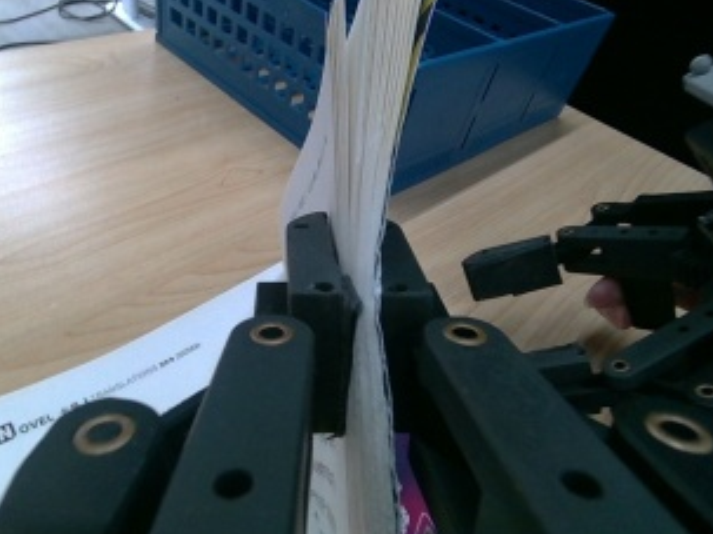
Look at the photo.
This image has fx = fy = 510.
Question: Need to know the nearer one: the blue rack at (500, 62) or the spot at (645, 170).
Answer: Closer: the blue rack at (500, 62)

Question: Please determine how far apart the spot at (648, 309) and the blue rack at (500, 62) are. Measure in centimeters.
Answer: roughly 17.3 centimeters

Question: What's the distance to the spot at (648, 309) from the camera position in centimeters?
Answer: The camera is 23.0 centimeters from the spot at (648, 309).

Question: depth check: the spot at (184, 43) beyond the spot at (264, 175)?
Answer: yes

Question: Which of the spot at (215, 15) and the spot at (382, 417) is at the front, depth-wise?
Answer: That would be the spot at (382, 417).

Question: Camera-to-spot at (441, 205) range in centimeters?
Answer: Looks like 33.3 centimeters.

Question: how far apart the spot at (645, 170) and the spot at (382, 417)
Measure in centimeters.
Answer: Estimated: 42.8 centimeters.

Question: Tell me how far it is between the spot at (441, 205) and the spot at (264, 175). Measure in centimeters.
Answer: Around 11.4 centimeters, point to point.

